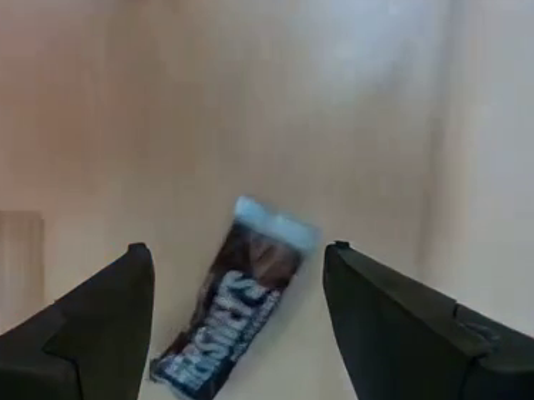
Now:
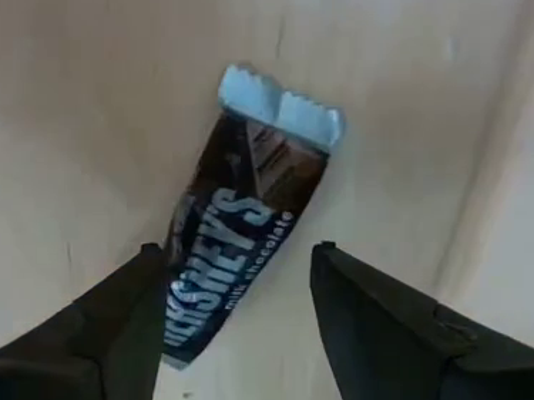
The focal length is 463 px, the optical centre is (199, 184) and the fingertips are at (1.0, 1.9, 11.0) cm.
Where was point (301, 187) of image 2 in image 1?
[280, 272]
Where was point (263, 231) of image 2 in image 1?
[259, 303]
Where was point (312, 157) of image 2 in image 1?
[292, 255]
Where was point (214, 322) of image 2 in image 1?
[222, 369]
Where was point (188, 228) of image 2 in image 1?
[208, 297]
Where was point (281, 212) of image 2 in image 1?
[271, 291]
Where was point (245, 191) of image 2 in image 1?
[247, 274]
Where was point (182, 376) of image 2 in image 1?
out of view
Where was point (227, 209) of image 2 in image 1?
[234, 286]
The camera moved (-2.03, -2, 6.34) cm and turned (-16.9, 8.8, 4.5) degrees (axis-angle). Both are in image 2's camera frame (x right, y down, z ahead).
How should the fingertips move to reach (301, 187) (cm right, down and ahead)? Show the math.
Same point in image 1: (280, 272)
Lens distortion: small
With the camera's turn undone = (280, 272) rotated by (16.9, -8.8, -4.5) degrees = (208, 130)
Shift in x = 208 - 301 = -93 px
Pixels from centre = 208 - 199 = 9 px
Depth = (focal length × move right - pixels from centre × move ahead) / shift = (463 × (-2.03) - 9 × 6.34) / (-93) = (-939.89 - 57.06) / (-93) = -996.95 / (-93) = 10.7 cm
Right of the camera = (x - centre x) × depth / focal length = (301 - 199) × 10.7 / 463 = 2.4 cm
Down from the camera = (y - centre y) × depth / focal length = (187 - 184) × 10.7 / 463 = 0.1 cm
Offset = (right, down, depth) - fingertips = (2.4, 0.1, 10.7) - (1.0, 1.9, 11.0) = (1.4, -1.8, -0.3) cm
Between the fingers? no
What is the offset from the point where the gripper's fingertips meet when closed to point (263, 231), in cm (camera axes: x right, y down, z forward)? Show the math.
Same point in image 1: (259, 303)
Lens distortion: small
With the camera's turn undone = (259, 303) rotated by (16.9, -8.8, -4.5) degrees = (190, 161)
Shift in x = 190 - 263 = -73 px
Pixels from centre = 190 - 199 = -9 px
Depth = (focal length × move right - pixels from centre × move ahead) / shift = (463 × (-2.03) - (-9) × 6.34) / (-73) = (-939.89 - (-57.06)) / (-73) = -882.83 / (-73) = 12.1 cm
Right of the camera = (x - centre x) × depth / focal length = (263 - 199) × 12.1 / 463 = 1.7 cm
Down from the camera = (y - centre y) × depth / focal length = (231 - 184) × 12.1 / 463 = 1.2 cm
Offset = (right, down, depth) - fingertips = (1.7, 1.2, 12.1) - (1.0, 1.9, 11.0) = (0.7, -0.7, 1.1) cm
Between the fingers? maybe
